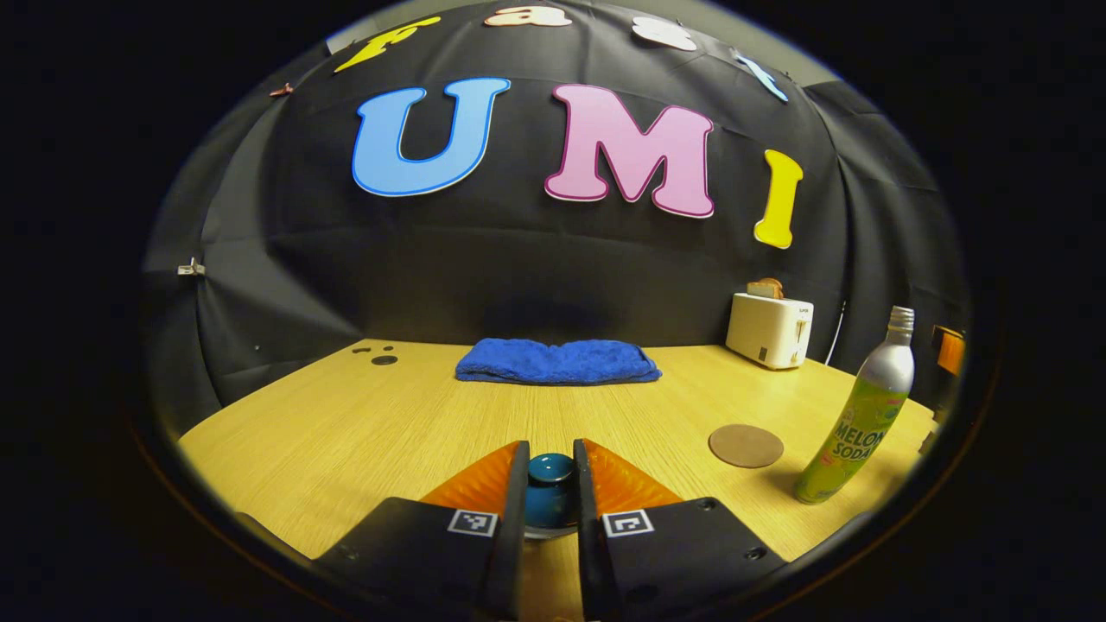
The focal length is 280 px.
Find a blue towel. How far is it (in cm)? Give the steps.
Location: (597, 361)
Edge pixels: (460, 361), (654, 363)
Apparent size = √((654 − 460)² + (363 − 361)²) = 194 px
Physical size ≈ 32.5 cm
Depth = focal length × physical size / apparent size = 280 × 32.5 / 194 = 46.9 cm
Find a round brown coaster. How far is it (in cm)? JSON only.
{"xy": [746, 446], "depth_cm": 21.2}
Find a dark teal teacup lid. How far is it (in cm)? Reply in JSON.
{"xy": [550, 469], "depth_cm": 11.3}
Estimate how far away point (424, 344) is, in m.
0.578
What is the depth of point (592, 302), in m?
0.539
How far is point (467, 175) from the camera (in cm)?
42.4
